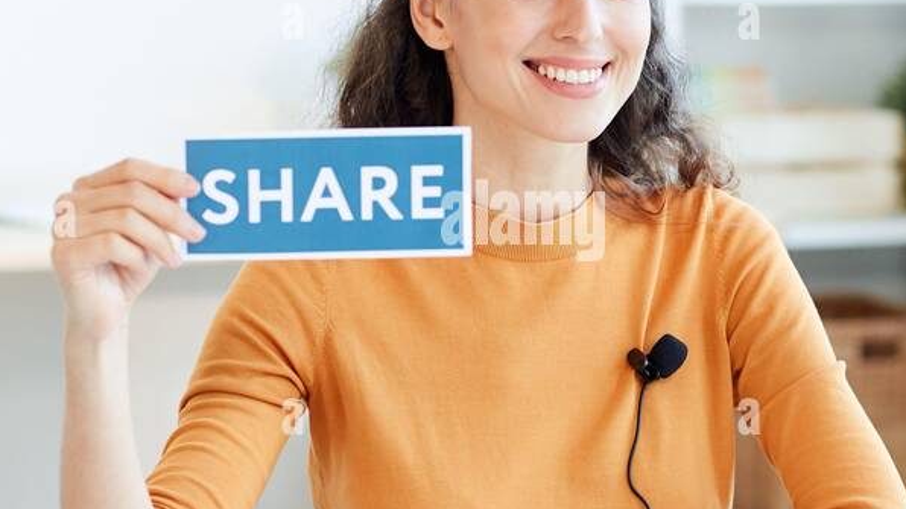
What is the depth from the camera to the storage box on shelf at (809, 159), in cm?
418.0
